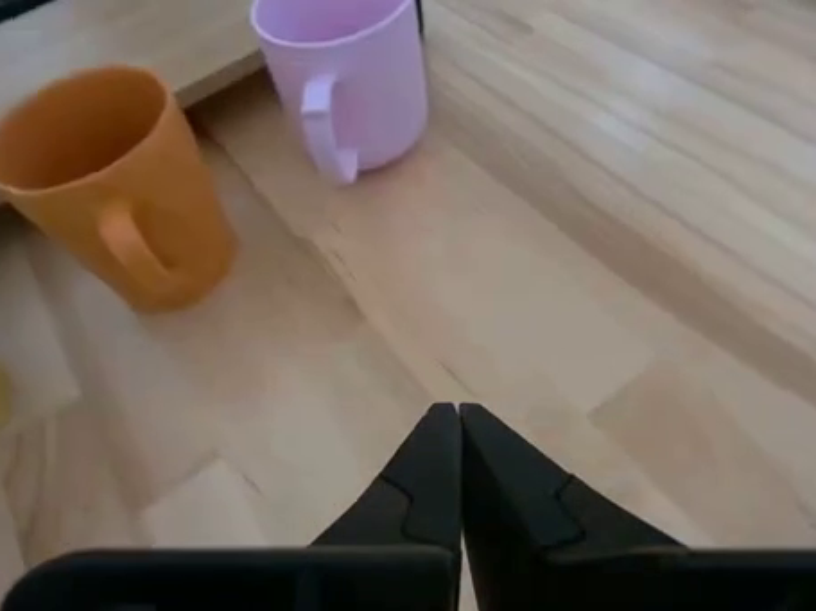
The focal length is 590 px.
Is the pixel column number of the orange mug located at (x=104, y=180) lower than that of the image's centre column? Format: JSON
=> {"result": "yes"}
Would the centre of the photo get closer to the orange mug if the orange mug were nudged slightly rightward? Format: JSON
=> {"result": "yes"}
